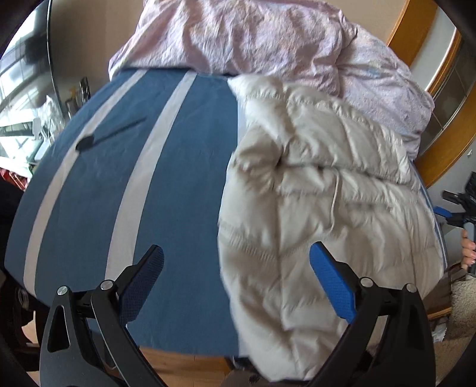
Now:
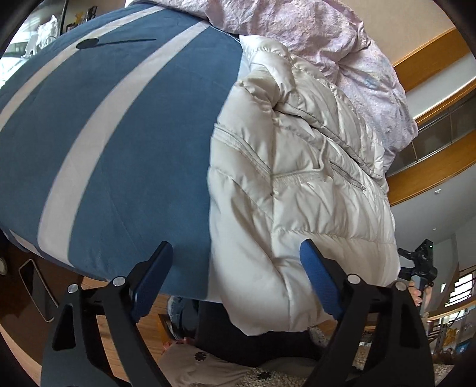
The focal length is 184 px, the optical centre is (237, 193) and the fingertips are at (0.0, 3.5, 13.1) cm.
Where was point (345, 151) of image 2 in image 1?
[365, 174]
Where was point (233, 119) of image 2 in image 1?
[231, 215]
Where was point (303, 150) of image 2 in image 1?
[310, 214]
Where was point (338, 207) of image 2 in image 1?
[355, 256]
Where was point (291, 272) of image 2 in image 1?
[300, 338]
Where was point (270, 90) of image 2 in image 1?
[267, 152]
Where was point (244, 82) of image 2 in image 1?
[237, 157]
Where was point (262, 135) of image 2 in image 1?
[263, 221]
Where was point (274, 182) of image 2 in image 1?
[281, 263]
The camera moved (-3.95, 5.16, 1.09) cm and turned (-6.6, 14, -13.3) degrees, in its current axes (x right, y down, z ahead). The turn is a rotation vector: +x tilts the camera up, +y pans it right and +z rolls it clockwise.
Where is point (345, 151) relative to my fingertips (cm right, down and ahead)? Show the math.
Same point in image 1: (365, 174)
Lens distortion: too large to triangulate
Depth by eye ≈ 26.7 cm
Right of the camera ≈ 18.4 cm
Down from the camera ≈ -7.2 cm
Offset = (right, down, depth) - fingertips = (18.4, -7.2, 26.7) - (0.0, 3.5, 13.1) = (18.4, -10.7, 13.6) cm
Between the fingers? no
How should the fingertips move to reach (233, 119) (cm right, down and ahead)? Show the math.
Same point in image 1: (231, 215)
Lens distortion: small
Without the rotation = (231, 215) rotated by (6.6, -14, 13.3) degrees = (183, 187)
Disparity in y = 187 - 119 = 68 px
Pixels from centre = 187 - 193 = -6 px
Depth = (focal length · move down - pixels from centre · move ahead) / disparity = (184 · 5.16 - (-6) · 1.09) / 68 = (949.44 - (-6.54)) / 68 = 955.98 / 68 = 14.1 cm
Right of the camera ≈ -0.3 cm
Down from the camera ≈ -6.0 cm
Offset = (right, down, depth) - fingertips = (-0.3, -6.0, 14.1) - (0.0, 3.5, 13.1) = (-0.3, -9.5, 1.0) cm
Between the fingers? no
